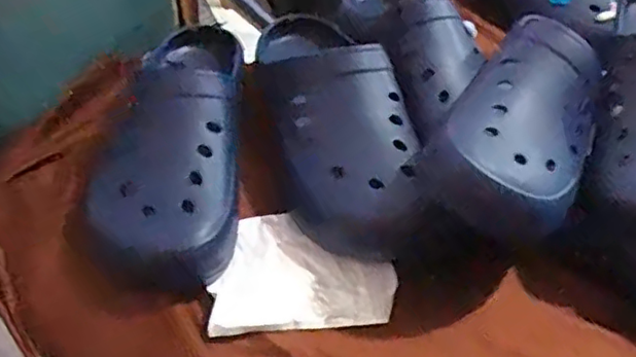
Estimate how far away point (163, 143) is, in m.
0.459
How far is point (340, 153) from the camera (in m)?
0.496
